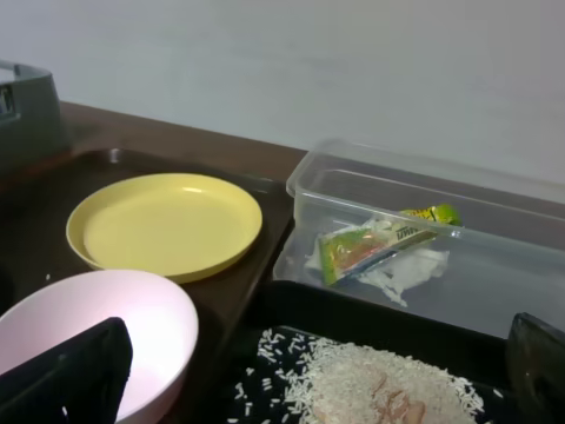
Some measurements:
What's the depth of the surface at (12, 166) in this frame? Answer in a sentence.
The surface at (12, 166) sits 50.0cm from the camera.
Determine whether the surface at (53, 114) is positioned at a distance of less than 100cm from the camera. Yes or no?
yes
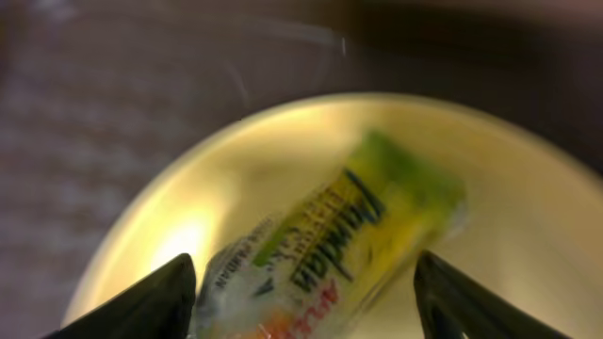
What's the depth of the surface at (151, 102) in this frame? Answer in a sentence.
The surface at (151, 102) sits 12.8cm from the camera.
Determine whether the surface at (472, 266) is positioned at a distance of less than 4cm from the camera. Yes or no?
no
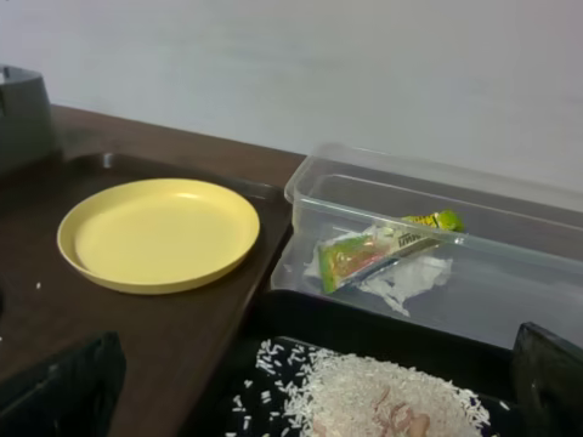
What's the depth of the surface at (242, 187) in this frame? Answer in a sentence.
The surface at (242, 187) sits 50.5cm from the camera.
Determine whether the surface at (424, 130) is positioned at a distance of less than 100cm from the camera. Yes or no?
yes
